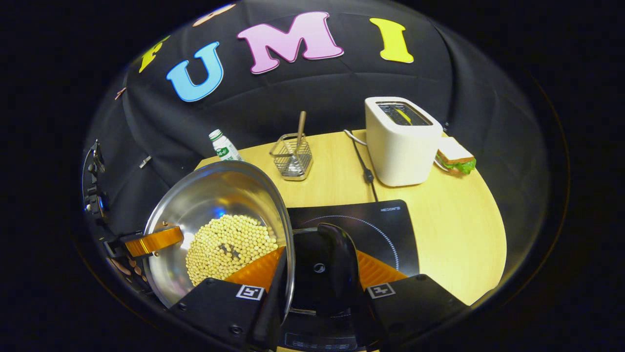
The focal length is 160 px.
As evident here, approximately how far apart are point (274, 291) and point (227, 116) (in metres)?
0.80

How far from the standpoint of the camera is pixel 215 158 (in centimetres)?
70.5

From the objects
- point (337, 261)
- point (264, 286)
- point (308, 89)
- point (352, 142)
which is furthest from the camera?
point (308, 89)

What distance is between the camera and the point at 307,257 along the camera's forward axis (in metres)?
0.15

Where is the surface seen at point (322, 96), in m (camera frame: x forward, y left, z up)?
(0.581, -0.037, 0.408)

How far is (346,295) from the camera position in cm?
6.3

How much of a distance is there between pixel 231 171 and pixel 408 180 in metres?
0.34

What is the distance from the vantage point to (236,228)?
19.7 cm

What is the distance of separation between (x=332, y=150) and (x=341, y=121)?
0.909ft

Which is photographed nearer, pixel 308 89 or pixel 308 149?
pixel 308 149

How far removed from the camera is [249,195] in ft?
0.63

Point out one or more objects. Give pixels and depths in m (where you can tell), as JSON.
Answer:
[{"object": "induction cooktop", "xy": [386, 230], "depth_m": 0.222}, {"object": "toaster", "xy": [400, 139], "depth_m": 0.229}, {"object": "sandwich", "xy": [453, 156]}]

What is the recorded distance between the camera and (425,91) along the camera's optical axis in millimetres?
489

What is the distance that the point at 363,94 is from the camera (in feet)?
1.84

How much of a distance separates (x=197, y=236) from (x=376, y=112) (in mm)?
440

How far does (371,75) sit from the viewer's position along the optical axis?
0.48m

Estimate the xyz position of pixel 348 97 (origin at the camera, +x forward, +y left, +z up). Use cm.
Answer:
(57.9, -15.2, 40.6)

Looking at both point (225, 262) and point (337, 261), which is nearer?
point (337, 261)
